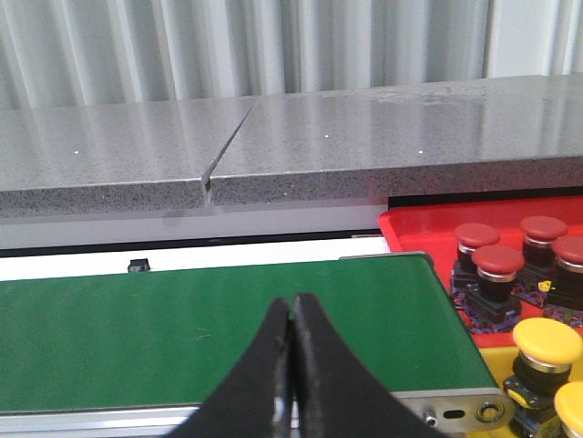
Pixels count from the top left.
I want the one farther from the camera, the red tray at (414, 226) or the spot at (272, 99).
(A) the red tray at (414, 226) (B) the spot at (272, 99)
B

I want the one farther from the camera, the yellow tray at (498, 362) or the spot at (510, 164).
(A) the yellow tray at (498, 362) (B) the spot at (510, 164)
B

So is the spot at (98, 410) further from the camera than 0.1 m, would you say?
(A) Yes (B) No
A

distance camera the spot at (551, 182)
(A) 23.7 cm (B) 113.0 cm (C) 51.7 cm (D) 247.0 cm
C

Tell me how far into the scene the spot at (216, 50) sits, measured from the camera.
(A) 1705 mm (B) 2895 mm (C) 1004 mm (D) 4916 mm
C

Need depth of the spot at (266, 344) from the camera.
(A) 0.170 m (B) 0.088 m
B

